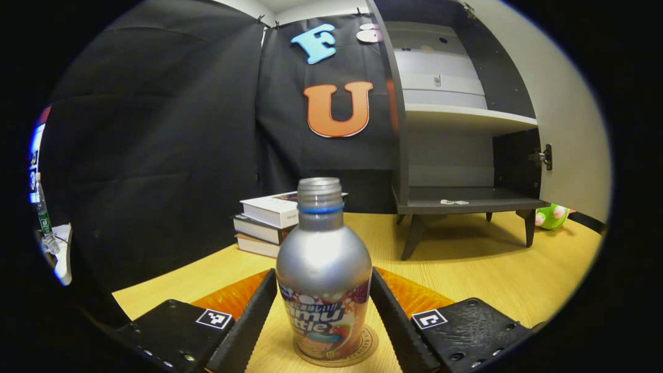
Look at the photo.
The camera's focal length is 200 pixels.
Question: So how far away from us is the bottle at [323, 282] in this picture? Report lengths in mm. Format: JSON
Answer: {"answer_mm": 91}

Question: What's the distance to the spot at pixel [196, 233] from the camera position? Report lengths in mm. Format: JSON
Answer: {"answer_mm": 605}

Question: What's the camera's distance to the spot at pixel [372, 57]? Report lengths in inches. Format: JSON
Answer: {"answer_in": 27.9}

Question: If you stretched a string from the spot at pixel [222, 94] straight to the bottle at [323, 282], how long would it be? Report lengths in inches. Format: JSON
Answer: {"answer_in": 33.5}

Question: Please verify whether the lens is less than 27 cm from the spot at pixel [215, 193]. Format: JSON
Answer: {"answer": false}

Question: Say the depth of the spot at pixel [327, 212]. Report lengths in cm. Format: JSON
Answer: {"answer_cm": 10.5}

